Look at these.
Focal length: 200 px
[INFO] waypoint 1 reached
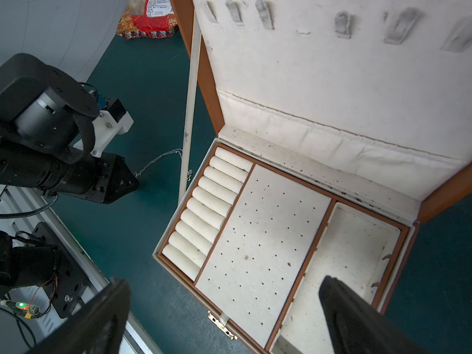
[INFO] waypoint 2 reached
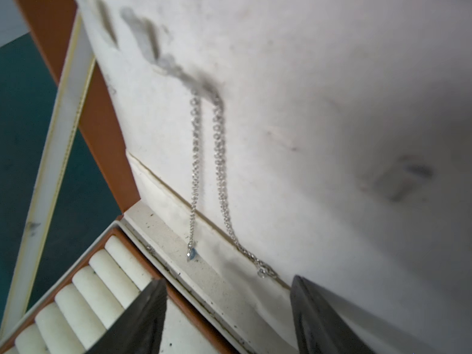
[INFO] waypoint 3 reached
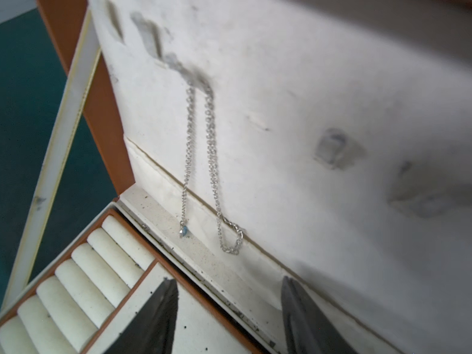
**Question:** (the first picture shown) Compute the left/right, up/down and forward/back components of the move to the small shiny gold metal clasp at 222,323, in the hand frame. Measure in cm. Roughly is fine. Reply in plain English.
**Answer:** In the end effector's own frame, reaching the small shiny gold metal clasp at 222,323 takes a move of 0 cm to the left, 13 cm down and 6 cm forward.

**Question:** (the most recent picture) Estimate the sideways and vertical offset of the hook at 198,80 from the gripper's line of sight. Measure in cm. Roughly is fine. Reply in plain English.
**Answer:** To center the hook at 198,80 on the tool axis, the gripper moves 1 cm to the left and 8 cm up.

